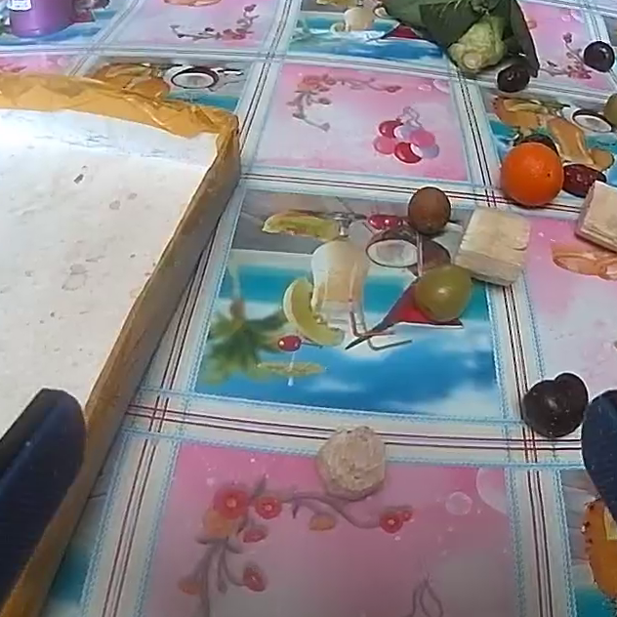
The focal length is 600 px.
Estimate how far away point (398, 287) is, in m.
0.275
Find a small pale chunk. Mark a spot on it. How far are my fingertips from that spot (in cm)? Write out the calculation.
Where the fingertips would meet: pixel (330, 376), depth ≈ 13.1 cm
Small pale chunk: pixel (353, 459), depth ≈ 19.1 cm
Ahead = object depth - fingertip depth = 19.1 - 13.1 = 6.0 cm
Right of the fingertips ≈ 0.8 cm
Down from the fingertips ≈ 4.6 cm
Distance = √(ahead² + right² + down²) = √(6.0² + 0.8² + 4.6²) = 7.6 cm
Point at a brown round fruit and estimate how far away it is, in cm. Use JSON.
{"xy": [427, 210], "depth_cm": 29.1}
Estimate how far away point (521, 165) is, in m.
0.309
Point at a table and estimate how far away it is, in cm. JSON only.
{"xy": [537, 574], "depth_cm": 17.5}
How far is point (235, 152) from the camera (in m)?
0.301
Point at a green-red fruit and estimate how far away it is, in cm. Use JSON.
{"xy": [444, 296], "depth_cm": 25.1}
